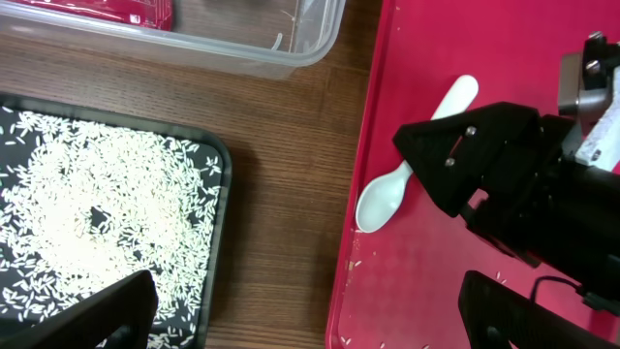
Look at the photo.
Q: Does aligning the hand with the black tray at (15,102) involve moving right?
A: nope
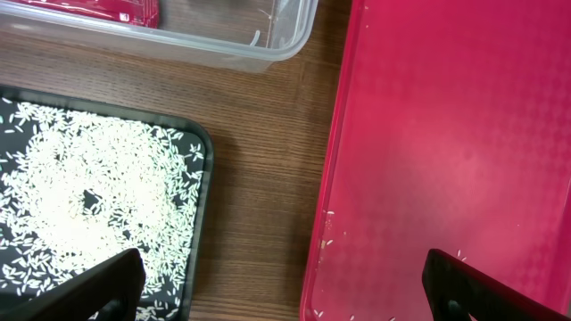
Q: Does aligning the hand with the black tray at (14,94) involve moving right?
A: nope
